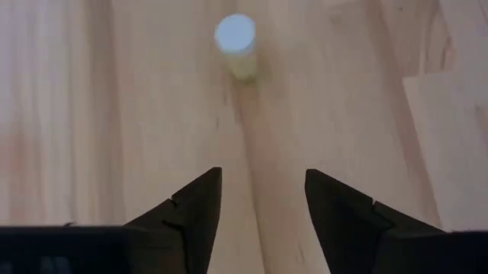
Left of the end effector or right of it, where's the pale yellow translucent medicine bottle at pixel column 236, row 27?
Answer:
Left.
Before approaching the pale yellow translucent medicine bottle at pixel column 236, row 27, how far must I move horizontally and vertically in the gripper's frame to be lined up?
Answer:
1.7 centimeters to the left, then 6.9 centimeters up.
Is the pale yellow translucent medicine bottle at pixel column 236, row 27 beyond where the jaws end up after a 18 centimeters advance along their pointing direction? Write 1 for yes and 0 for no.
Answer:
0
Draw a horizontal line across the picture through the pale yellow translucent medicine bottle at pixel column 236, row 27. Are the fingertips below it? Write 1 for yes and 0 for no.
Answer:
1.
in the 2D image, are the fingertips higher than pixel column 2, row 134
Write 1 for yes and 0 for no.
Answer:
0.
